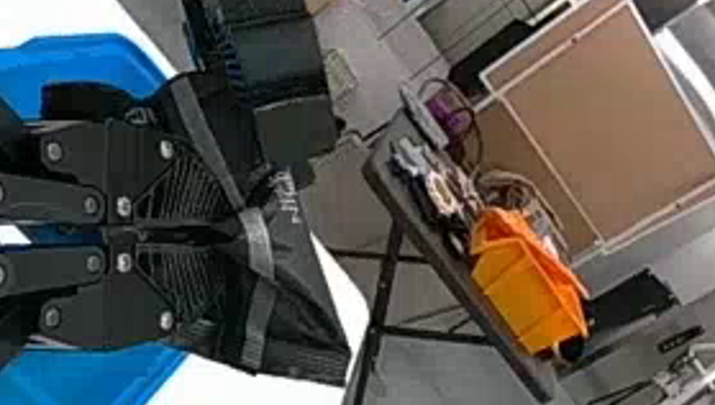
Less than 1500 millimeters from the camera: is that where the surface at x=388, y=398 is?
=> no
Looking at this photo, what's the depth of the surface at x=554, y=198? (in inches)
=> 129.8 inches
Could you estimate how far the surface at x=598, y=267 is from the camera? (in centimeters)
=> 461.1 centimeters
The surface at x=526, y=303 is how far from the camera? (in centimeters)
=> 132.3 centimeters
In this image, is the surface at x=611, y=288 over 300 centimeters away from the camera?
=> yes
